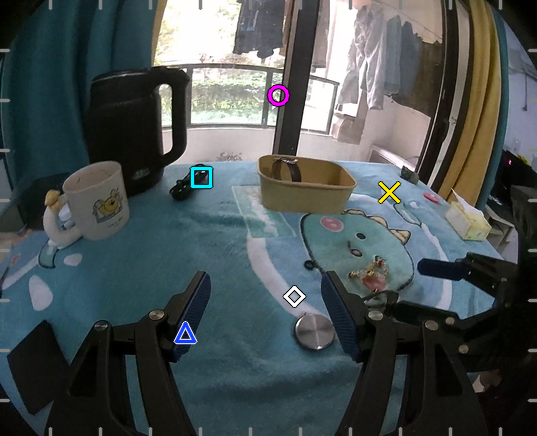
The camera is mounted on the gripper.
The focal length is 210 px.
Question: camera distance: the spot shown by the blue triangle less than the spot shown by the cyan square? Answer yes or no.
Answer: Yes

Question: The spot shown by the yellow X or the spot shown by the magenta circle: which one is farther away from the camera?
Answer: spot shown by the magenta circle

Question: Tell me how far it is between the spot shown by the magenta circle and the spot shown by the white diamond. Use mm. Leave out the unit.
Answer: 1984

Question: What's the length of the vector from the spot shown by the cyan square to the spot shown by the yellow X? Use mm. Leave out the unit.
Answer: 419

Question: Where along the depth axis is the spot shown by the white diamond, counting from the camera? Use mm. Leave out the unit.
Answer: 197

